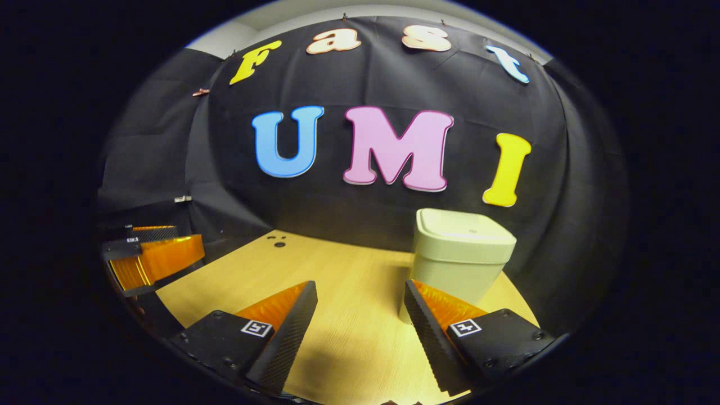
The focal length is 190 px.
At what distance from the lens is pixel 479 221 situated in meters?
0.345

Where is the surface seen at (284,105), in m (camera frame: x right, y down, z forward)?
(-0.284, -0.435, 0.535)

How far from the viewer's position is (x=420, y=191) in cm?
59.2

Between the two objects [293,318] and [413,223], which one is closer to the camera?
[293,318]

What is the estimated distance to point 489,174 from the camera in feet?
1.644

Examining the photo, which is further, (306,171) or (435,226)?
(306,171)

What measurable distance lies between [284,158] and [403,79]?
0.537 meters

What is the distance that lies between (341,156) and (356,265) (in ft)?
1.467

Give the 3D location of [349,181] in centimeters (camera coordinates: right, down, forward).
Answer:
(-4.2, -10.4, 63.5)

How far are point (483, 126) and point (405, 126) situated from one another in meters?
0.274

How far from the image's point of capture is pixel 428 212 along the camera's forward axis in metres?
0.416

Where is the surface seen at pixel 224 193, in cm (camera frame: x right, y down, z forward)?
(-70.0, -8.2, 73.5)

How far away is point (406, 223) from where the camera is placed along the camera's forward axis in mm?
665

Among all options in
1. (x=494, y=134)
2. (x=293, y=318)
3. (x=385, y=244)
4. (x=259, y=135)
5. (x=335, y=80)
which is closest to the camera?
(x=293, y=318)

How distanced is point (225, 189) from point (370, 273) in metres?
0.829

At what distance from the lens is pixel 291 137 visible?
0.584 m

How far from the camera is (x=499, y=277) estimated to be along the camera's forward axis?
1.508 feet

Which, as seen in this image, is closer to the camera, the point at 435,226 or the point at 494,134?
the point at 435,226

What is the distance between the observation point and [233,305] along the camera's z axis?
1.081 ft

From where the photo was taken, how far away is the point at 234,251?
25.01 inches

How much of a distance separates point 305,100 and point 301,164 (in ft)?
0.909

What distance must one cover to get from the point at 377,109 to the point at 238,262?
798 millimetres

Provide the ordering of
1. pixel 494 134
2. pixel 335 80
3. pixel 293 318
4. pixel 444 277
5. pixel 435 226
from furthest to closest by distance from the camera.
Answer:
1. pixel 335 80
2. pixel 494 134
3. pixel 435 226
4. pixel 444 277
5. pixel 293 318
